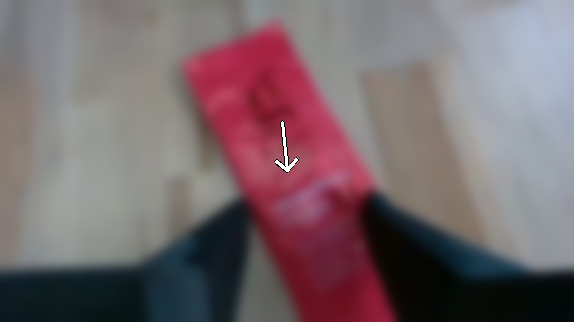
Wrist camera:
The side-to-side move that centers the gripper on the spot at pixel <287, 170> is 10 mm left.
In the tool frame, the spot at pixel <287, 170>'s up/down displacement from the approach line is 12 mm up.
